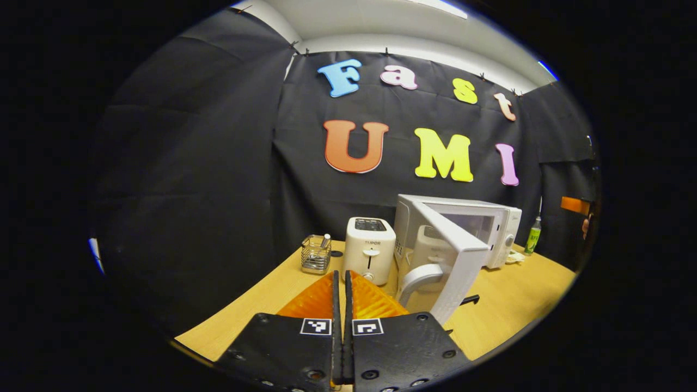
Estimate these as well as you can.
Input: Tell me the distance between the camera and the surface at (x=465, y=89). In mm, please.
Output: 699 mm
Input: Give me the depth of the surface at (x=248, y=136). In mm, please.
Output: 607 mm
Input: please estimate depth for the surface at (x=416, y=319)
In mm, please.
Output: 62 mm
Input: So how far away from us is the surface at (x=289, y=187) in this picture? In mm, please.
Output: 789 mm
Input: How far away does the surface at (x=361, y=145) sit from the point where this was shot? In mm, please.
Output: 781 mm
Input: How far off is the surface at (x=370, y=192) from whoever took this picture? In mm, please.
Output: 781 mm
